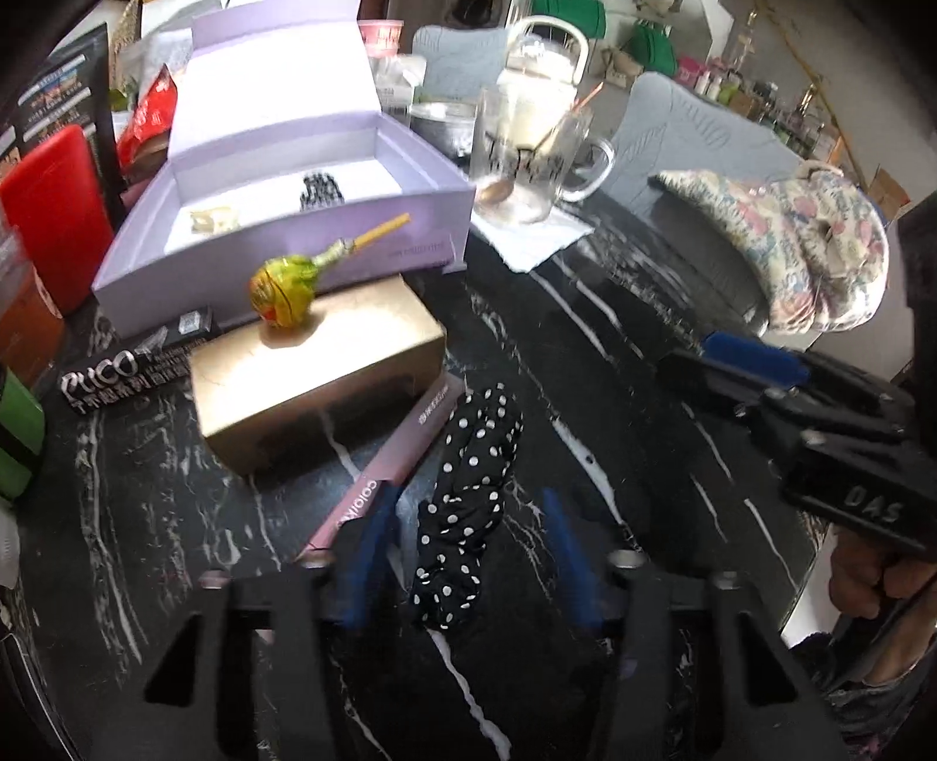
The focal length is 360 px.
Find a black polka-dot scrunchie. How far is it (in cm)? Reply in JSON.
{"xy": [460, 516], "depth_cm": 11.1}
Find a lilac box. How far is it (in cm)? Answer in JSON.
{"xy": [245, 151], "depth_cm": 23.6}
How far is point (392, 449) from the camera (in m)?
0.134
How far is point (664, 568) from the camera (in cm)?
13.2
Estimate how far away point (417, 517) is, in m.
0.133
